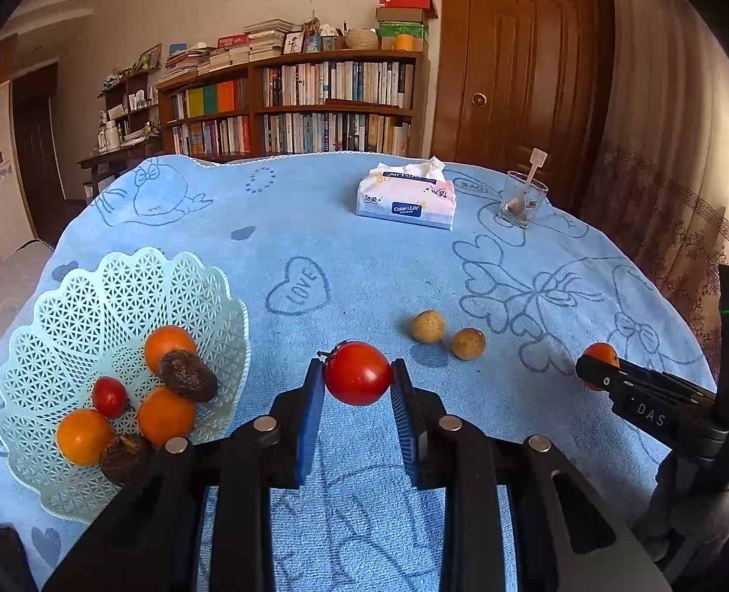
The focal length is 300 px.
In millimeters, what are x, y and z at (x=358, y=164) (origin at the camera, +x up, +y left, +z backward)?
(237, 10, -499)

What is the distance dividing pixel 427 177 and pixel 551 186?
4.083 feet

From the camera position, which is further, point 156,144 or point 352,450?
point 156,144

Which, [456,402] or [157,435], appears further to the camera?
[456,402]

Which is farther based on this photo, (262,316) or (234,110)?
(234,110)

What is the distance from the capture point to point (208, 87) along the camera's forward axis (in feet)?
4.116

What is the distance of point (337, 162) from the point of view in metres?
0.496

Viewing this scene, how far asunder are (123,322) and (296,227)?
22.8cm

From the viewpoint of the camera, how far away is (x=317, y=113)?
121.6 cm

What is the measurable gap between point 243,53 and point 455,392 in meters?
1.652

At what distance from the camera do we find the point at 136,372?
17.4 centimetres

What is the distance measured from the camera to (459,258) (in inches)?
12.94

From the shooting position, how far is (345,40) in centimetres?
92.4

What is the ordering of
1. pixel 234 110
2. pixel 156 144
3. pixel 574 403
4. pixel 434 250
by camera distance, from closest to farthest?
pixel 574 403 → pixel 434 250 → pixel 234 110 → pixel 156 144

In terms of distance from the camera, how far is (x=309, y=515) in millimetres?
126

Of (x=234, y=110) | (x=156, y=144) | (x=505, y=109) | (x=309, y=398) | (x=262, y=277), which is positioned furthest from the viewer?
(x=156, y=144)

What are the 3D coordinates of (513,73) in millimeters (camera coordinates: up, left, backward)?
(1022, -701, -951)

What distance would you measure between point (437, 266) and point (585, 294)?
20.5 cm

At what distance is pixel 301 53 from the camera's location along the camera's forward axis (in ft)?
3.267

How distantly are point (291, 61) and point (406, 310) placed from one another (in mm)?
1414

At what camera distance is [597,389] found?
174 millimetres

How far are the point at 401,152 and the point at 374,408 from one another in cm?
125.1

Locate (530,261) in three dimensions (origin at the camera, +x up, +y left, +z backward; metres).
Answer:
(0.044, -0.217, -0.342)
